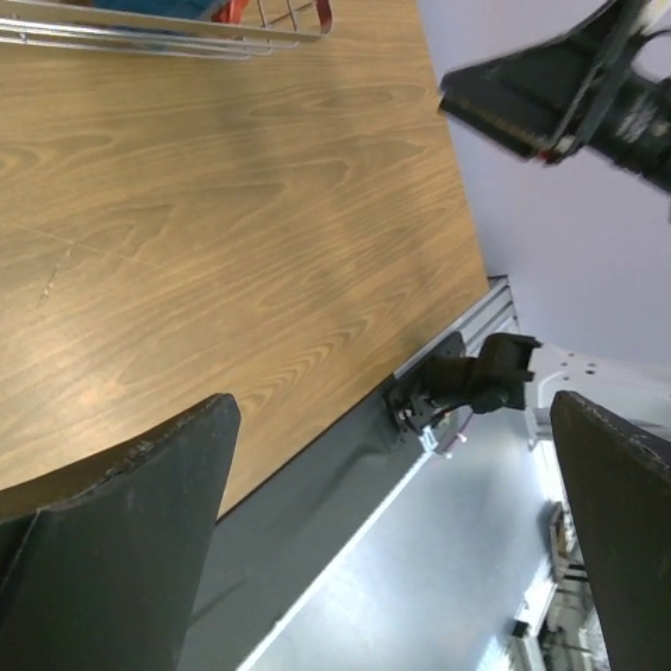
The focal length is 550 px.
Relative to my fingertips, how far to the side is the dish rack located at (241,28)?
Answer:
About 11.1cm left.
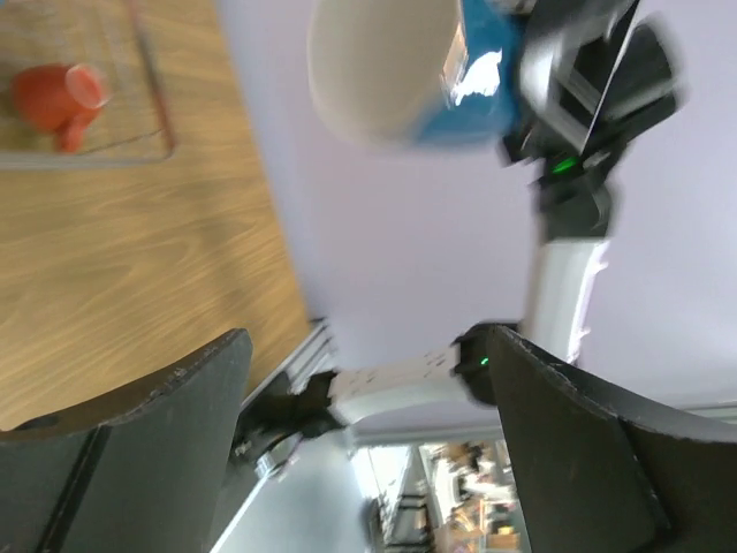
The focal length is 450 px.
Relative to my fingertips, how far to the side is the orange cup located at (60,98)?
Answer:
About 28.0cm left.
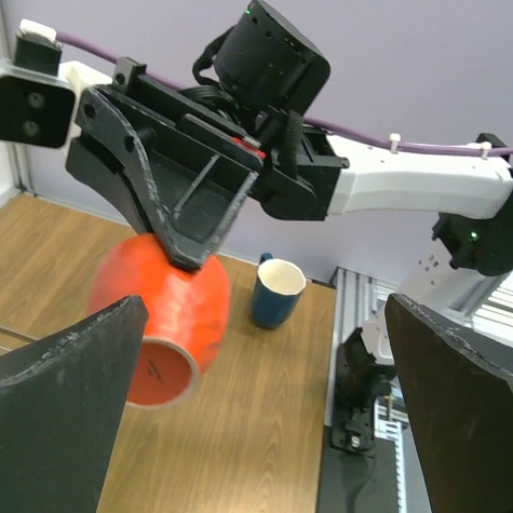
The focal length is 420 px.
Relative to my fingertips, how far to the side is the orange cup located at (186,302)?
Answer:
About 3.2cm left.
